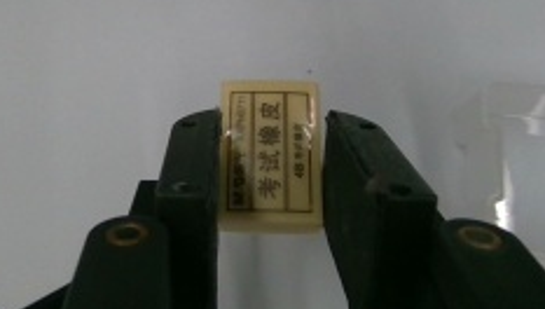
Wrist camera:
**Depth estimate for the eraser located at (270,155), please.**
Around 9.5 centimeters.

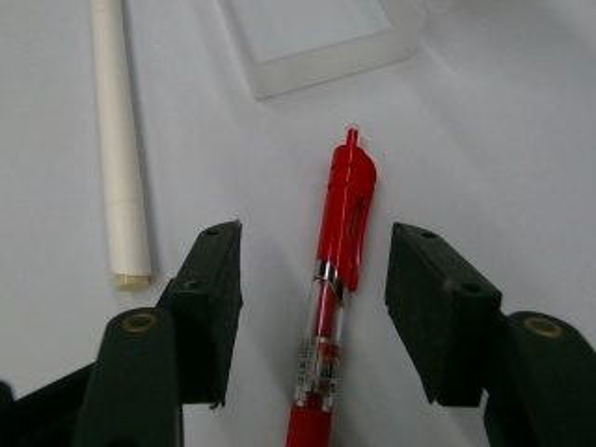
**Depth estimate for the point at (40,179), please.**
Around 14.9 centimeters.

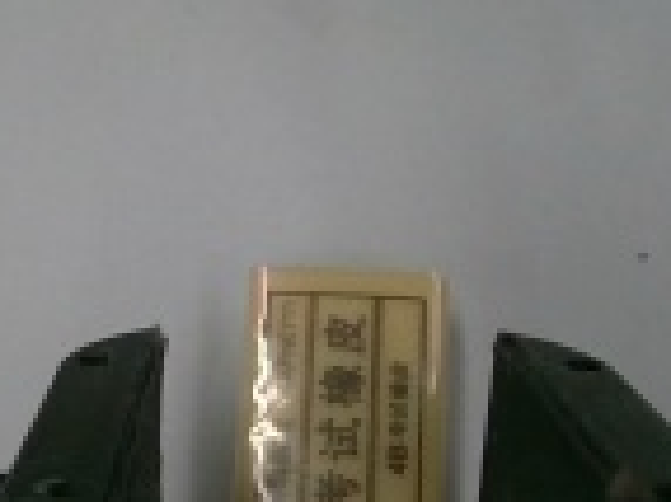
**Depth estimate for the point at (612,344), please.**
Around 12.8 centimeters.

